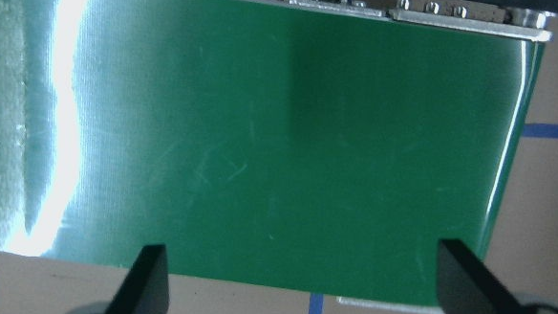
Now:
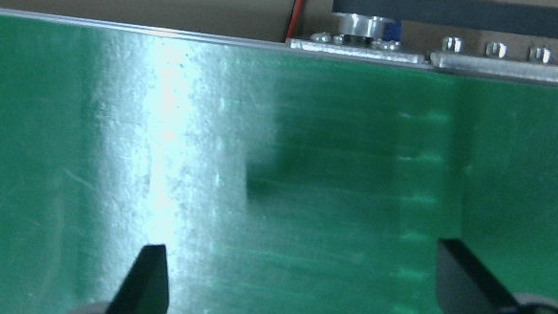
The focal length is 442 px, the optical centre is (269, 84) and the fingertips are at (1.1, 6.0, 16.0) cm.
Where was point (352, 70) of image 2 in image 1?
[335, 21]
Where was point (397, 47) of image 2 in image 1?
[365, 4]
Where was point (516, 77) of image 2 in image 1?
[447, 27]
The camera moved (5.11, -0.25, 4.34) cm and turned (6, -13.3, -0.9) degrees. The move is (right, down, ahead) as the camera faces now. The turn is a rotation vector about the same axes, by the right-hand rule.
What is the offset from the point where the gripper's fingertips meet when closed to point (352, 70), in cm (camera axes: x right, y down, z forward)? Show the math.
Same point in image 1: (335, 21)
Lens distortion: small
Corrected for the turn = (335, 21) rotated by (-6, 13.3, 0.9) degrees = (445, 67)
Parallax in x = 445 - 352 = 93 px
Pixels from centre = 445 - 269 = 176 px
Depth = (focal length × move right - pixels from centre × move ahead) / parallax = (442 × 5.11 - 176 × 4.34) / 93 = (2258.62 - 763.84) / 93 = 1494.78 / 93 = 16.1 cm
Right of the camera = (x - centre x) × depth / focal length = (352 - 269) × 16.1 / 442 = 3.0 cm
Down from the camera = (y - centre y) × depth / focal length = (70 - 84) × 16.1 / 442 = -0.5 cm
From the fingertips = (right, down, depth) - fingertips = (3.0, -0.5, 16.1) - (1.1, 6.0, 16.0) = (1.9, -6.5, 0.1) cm
Would closing now pinch that exact spot? no
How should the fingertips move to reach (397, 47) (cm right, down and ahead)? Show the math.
Same point in image 1: (365, 4)
Lens distortion: small
Corrected for the turn = (365, 4) rotated by (-6, 13.3, 0.9) degrees = (479, 49)
Parallax in x = 479 - 397 = 82 px
Pixels from centre = 479 - 269 = 210 px
Depth = (focal length × move right - pixels from centre × move ahead) / parallax = (442 × 5.11 - 210 × 4.34) / 82 = (2258.62 - 911.4) / 82 = 1347.22 / 82 = 16.4 cm
Right of the camera = (x - centre x) × depth / focal length = (397 - 269) × 16.4 / 442 = 4.7 cm
Down from the camera = (y - centre y) × depth / focal length = (47 - 84) × 16.4 / 442 = -1.4 cm
From the fingertips = (right, down, depth) - fingertips = (4.7, -1.4, 16.4) - (1.1, 6.0, 16.0) = (3.6, -7.4, 0.4) cm
Would closing now pinch that exact spot? no
